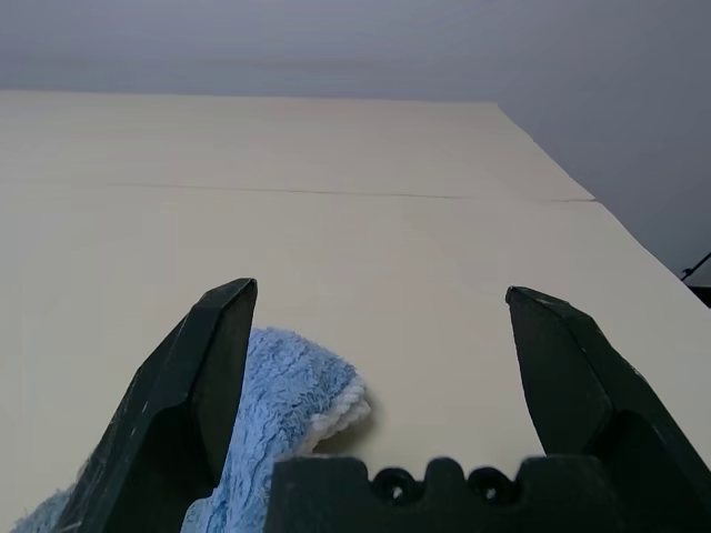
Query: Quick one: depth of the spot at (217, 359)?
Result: Roughly 3.4 in.
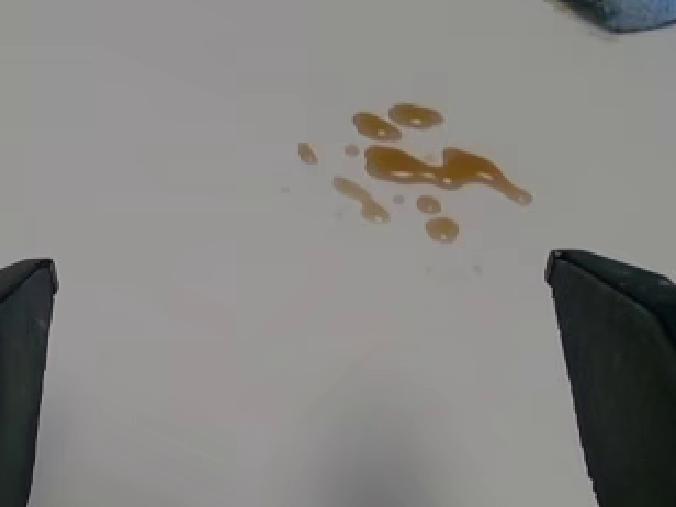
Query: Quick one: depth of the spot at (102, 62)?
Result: Roughly 9.8 in.
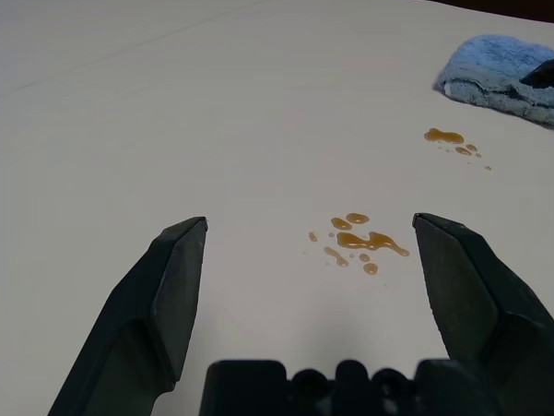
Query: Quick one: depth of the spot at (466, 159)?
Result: Roughly 12.5 in.
